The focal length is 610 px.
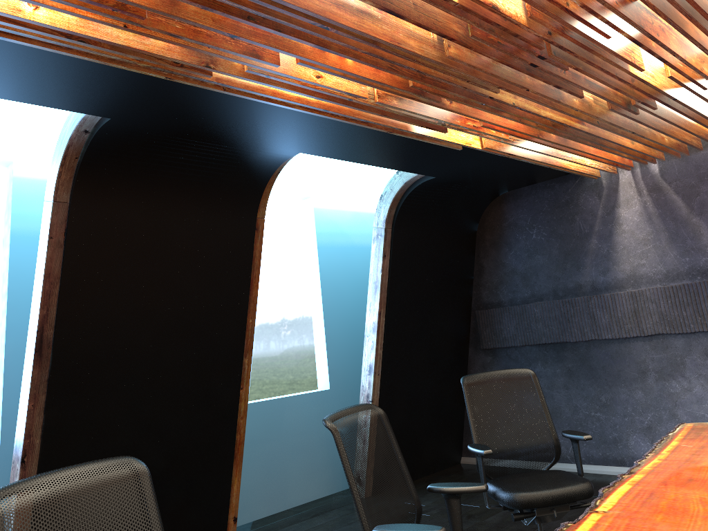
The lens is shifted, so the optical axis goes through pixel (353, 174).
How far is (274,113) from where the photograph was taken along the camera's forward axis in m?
4.02

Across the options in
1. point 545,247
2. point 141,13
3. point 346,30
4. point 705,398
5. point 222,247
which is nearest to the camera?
point 141,13

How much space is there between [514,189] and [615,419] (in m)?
2.63

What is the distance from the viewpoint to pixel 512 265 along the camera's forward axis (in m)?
7.09

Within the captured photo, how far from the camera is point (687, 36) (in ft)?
10.7

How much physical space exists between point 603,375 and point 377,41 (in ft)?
16.1

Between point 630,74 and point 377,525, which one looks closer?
point 377,525

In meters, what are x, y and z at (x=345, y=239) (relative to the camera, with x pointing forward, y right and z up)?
(7.59, -0.11, -0.81)

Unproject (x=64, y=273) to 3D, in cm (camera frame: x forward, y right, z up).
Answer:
(411, -196, -67)

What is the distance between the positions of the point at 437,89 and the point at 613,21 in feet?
3.32

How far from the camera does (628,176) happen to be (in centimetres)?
626

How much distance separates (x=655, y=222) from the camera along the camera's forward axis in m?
6.02

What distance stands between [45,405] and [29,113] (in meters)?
2.26

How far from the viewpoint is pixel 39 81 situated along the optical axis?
3.24 m

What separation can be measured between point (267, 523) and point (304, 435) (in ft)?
3.16

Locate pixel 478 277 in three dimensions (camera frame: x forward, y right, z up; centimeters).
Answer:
(740, 152, -126)

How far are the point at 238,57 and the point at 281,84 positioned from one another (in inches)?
15.7

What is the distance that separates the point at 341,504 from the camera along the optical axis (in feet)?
19.7

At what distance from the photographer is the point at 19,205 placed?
504 cm

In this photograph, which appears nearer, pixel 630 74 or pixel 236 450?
pixel 630 74

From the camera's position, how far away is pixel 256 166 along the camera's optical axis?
4.94 metres

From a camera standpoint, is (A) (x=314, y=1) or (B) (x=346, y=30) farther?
(B) (x=346, y=30)

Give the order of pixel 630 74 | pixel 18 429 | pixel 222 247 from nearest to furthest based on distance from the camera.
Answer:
pixel 630 74
pixel 18 429
pixel 222 247
